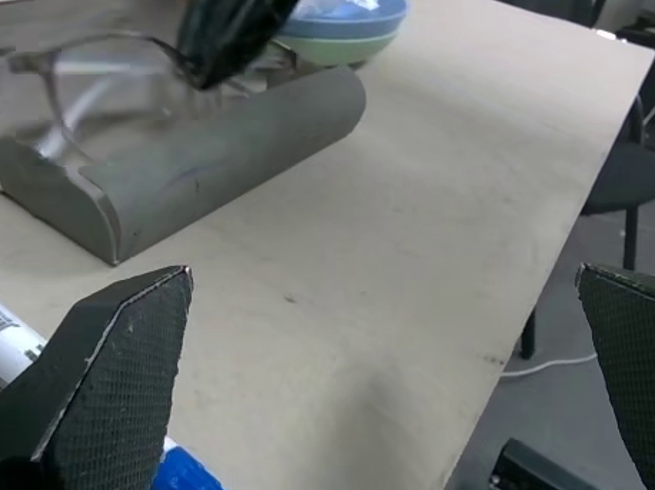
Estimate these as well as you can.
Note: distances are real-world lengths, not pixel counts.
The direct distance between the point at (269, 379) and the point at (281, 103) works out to 0.12 m.
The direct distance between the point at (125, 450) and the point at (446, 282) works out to 0.14 m.
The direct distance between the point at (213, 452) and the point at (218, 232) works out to 0.08 m.
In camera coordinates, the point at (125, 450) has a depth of 0.07 m.
